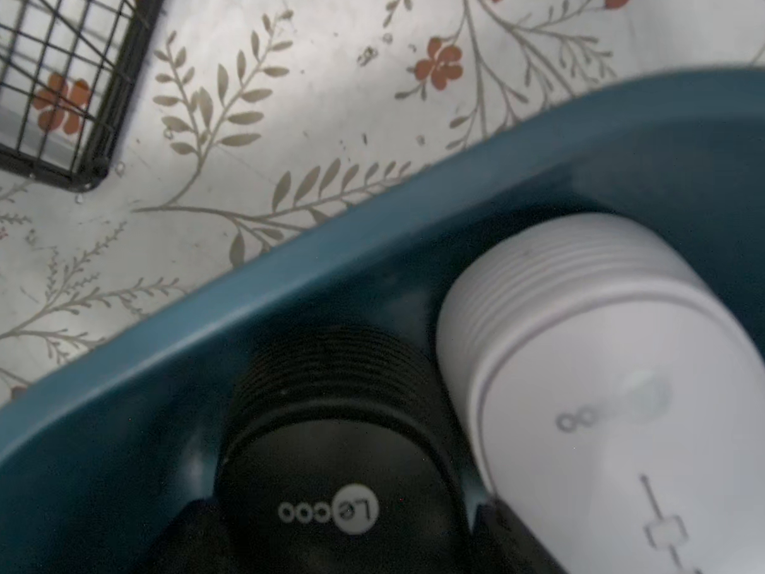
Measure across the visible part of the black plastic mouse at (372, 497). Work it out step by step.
Real span ~ 4.7 cm
Edges: (219, 508), (461, 492)
Span in pixels = sqrt((461 - 219)**2 + (508 - 492)**2) = 243 px
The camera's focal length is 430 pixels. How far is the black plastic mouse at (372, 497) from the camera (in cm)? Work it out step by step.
Depth = focal length * real span / span in pixels = 430 * 4.7 / 243 = 8.3 cm
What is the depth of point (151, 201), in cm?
12.0
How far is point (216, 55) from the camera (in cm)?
11.8
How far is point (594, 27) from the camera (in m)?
0.114
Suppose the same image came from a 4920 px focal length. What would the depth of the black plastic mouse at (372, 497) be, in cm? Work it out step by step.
Depth = focal length * real span / span in pixels = 4920 * 4.7 / 243 = 95.2 cm
